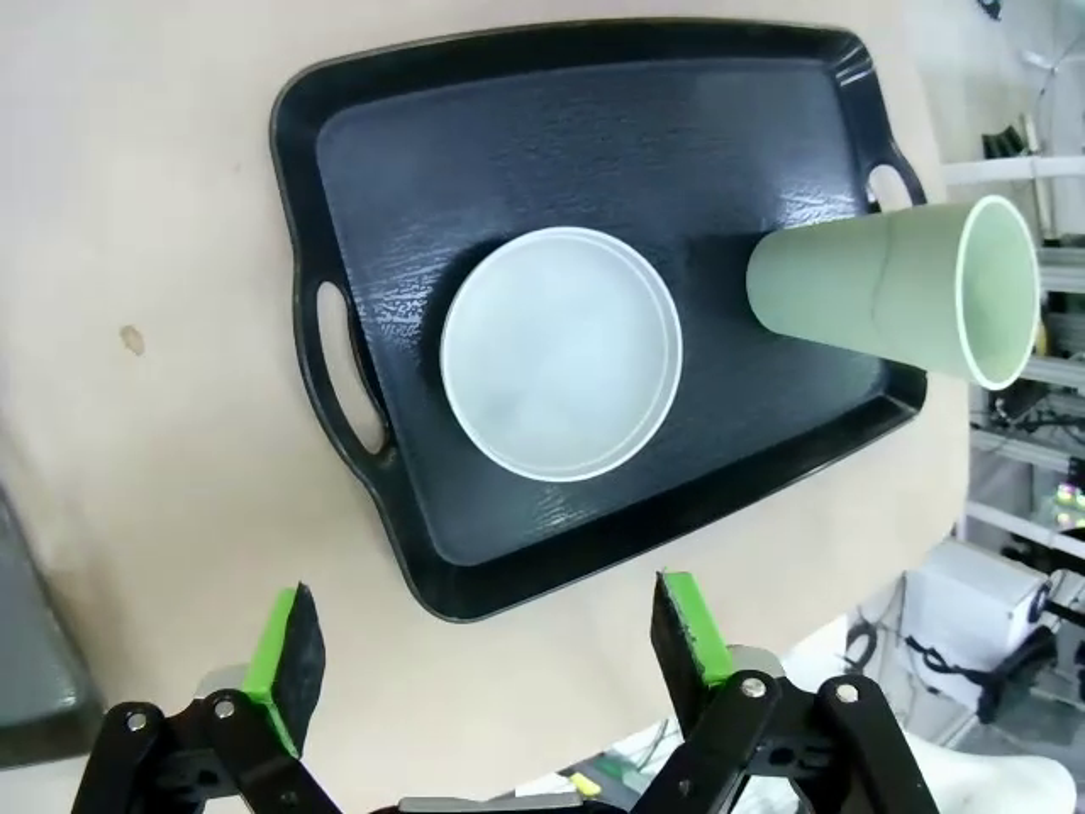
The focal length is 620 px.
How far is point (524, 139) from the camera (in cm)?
29.7
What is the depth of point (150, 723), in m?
0.085
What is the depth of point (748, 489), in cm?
36.3
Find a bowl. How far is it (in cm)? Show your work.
Position in the image: (560, 379)
Edge pixels: (561, 228), (561, 482)
Span in the image = 482 - 228 = 254 px
Actual span ≈ 11.4 cm
Distance = focal length * actual span / span in the image = 620 * 11.4 / 254 = 27.8 cm
